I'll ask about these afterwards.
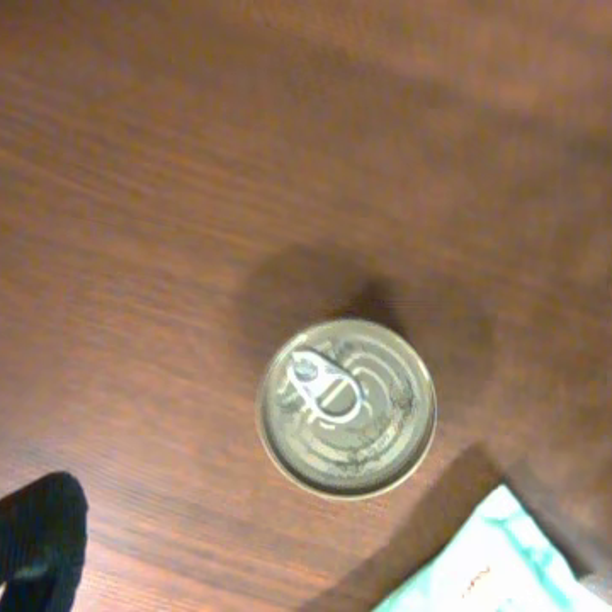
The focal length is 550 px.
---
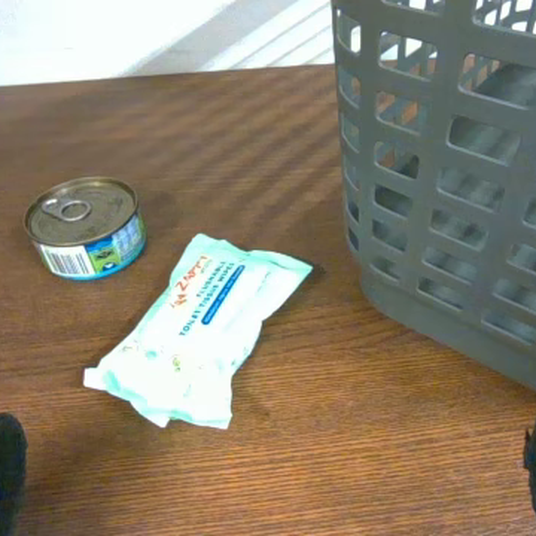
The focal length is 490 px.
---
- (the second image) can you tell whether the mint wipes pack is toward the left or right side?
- left
